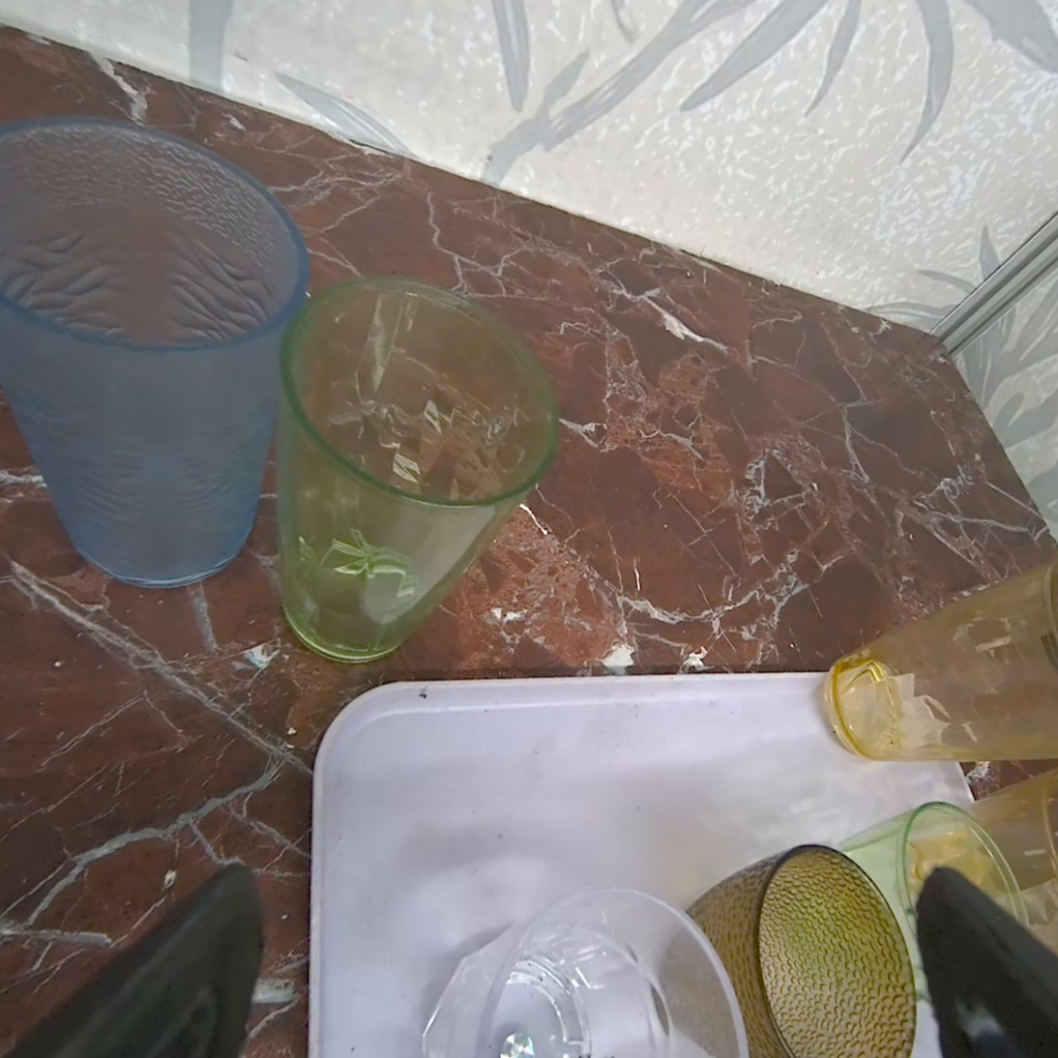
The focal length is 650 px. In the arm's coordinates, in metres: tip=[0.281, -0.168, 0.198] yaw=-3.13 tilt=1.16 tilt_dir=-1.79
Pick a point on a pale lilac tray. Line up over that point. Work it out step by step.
Pale lilac tray: pixel (525, 766)
Spot straight below the gripper: (349, 991)
Offset right in the picture ≈ 0.060 m
Offset up in the picture ≈ 0.081 m
Picture right, in the arm's axes = (cos(yaw), sin(yaw)) = (cos(-3.13), sin(-3.13)) = (-1.000, -0.012)
Picture up, in the arm's axes = (-sin(yaw), cos(yaw)) = (0.012, -1.000)
Move = offset right * picture right + offset up * picture up = 0.060 * (-1.000, -0.012) + 0.081 * (0.012, -1.000) = (-0.059, -0.082) m
New position = tip + move = (0.281, -0.168) + (-0.059, -0.082) = (0.222, -0.250) m
Length of the move = sqrt((-0.059)^2 + (-0.082)^2) = 0.101 m
Lined up to begin with (within 0.02 m)? 0.101 >= 0.02, so no
